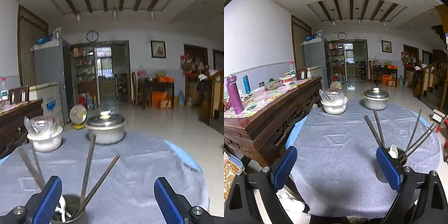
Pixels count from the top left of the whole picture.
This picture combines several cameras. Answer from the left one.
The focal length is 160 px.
which is deeper the round table @ [129, 160] or the white spoon @ [63, 208] -> The round table is further away.
which is deeper the spot at [128, 72] or the spot at [1, 22] -> The spot at [128, 72] is further away.
which is deeper the spot at [138, 158] or the spot at [147, 112] -> The spot at [147, 112] is further away.
which is deeper the spot at [192, 45] or the spot at [9, 119] -> The spot at [192, 45] is further away.
